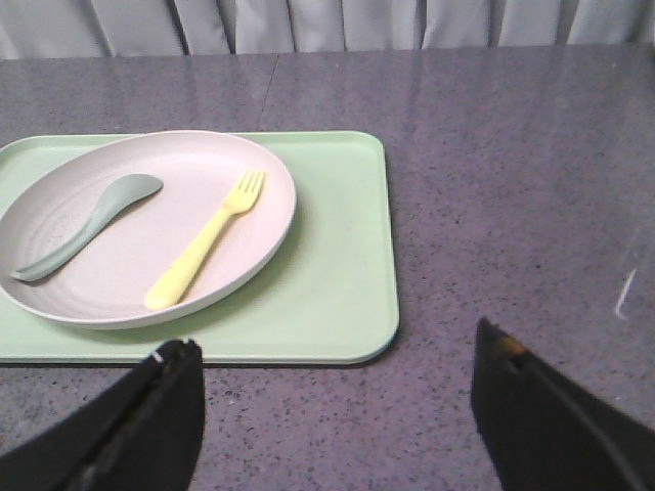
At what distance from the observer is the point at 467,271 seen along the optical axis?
36.7cm

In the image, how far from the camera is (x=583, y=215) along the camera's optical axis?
40.6 cm

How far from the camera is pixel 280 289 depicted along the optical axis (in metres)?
0.360

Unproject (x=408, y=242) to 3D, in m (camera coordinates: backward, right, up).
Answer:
(-0.393, 0.066, -0.007)

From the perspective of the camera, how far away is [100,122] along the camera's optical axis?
56.9 centimetres

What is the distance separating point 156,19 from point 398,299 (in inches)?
21.37

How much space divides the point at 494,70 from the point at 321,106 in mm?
223

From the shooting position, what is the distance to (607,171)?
0.448 m

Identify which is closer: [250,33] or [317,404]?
[317,404]

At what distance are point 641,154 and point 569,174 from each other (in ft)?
0.253

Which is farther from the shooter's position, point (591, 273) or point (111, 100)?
point (111, 100)

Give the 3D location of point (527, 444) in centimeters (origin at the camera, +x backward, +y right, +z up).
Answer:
(-8.8, 3.5, -3.7)

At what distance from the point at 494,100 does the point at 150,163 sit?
1.212ft

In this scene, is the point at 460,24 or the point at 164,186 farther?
the point at 460,24

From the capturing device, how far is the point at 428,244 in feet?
1.279

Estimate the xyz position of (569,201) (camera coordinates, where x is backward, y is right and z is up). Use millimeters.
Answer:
(-420, 203, 27)

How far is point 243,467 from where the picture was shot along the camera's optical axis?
270 millimetres

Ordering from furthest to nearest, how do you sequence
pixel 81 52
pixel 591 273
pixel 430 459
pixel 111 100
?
1. pixel 81 52
2. pixel 111 100
3. pixel 591 273
4. pixel 430 459

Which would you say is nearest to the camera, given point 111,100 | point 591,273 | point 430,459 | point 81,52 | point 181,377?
point 181,377

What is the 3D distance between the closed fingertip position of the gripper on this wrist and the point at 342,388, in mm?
195

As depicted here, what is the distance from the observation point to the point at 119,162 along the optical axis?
46.3 centimetres

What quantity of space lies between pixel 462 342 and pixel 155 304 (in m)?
0.206

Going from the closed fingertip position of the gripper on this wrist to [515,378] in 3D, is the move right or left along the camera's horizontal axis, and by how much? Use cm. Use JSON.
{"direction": "right", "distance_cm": 3.2}

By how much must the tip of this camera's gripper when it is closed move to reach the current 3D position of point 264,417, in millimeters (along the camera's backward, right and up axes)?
(-174, -37, -74)

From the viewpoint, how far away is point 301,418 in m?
0.289

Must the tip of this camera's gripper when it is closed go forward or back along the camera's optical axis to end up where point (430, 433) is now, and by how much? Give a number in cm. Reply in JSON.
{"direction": "forward", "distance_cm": 16.2}

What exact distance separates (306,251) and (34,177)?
11.35 inches
